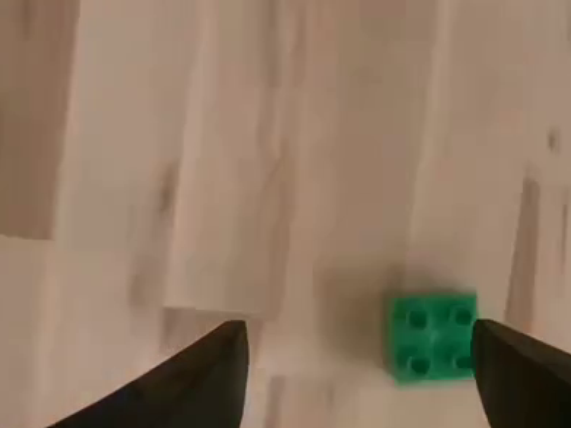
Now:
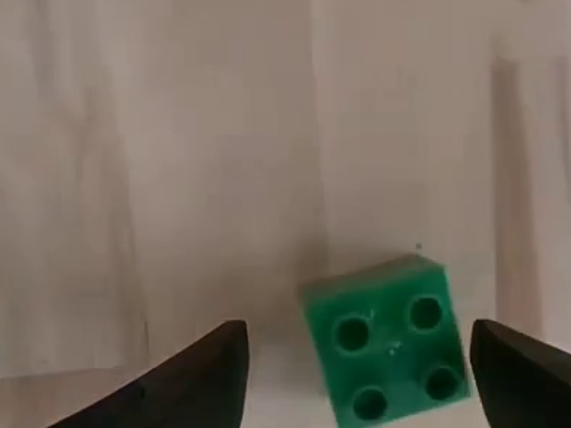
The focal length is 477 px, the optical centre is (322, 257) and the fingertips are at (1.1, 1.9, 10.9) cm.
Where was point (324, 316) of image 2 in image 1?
[395, 312]
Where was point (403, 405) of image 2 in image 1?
[439, 370]
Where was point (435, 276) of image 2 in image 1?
[470, 298]
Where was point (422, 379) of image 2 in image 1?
[454, 356]
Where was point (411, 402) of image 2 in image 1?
[444, 369]
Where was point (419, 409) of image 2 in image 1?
[449, 375]
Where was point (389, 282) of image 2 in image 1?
[443, 294]
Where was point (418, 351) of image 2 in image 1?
[454, 339]
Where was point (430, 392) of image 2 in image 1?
[457, 364]
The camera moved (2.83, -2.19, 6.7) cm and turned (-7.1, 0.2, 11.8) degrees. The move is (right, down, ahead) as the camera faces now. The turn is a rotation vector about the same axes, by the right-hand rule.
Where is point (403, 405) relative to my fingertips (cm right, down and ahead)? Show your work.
Same point in image 1: (439, 370)
Lens distortion: small
Without the rotation = (439, 370) rotated by (7.1, -0.2, -11.8) degrees = (449, 284)
Shift in y = 284 - 405 = -121 px
Pixels from centre = 284 - 257 = 27 px
Depth = (focal length * move down - pixels from centre * move ahead) / shift = (477 * (-2.19) - 27 * 6.7) / (-121) = (-1044.63 - 180.9) / (-121) = -1225.53 / (-121) = 10.1 cm
Right of the camera = (x - centre x) * depth / focal length = (403 - 322) * 10.1 / 477 = 1.7 cm
Down from the camera = (y - centre y) * depth / focal length = (405 - 257) * 10.1 / 477 = 3.1 cm
From the fingertips = (right, down, depth) - fingertips = (1.7, 3.1, 10.1) - (1.1, 1.9, 10.9) = (0.6, 1.2, -0.8) cm
Between the fingers? yes
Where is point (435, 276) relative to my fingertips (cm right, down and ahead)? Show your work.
Same point in image 1: (470, 298)
Lens distortion: small
Without the rotation = (470, 298) rotated by (7.1, -0.2, -11.8) degrees = (468, 208)
Shift in y = 208 - 276 = -68 px
Pixels from centre = 208 - 257 = -49 px
Depth = (focal length * move down - pixels from centre * move ahead) / shift = (477 * (-2.19) - (-49) * 6.7) / (-68) = (-1044.63 - (-328.3)) / (-68) = -716.33 / (-68) = 10.5 cm
Right of the camera = (x - centre x) * depth / focal length = (435 - 322) * 10.5 / 477 = 2.5 cm
Down from the camera = (y - centre y) * depth / focal length = (276 - 257) * 10.5 / 477 = 0.4 cm
From the fingertips = (right, down, depth) - fingertips = (2.5, 0.4, 10.5) - (1.1, 1.9, 10.9) = (1.4, -1.5, -0.4) cm
Between the fingers? maybe
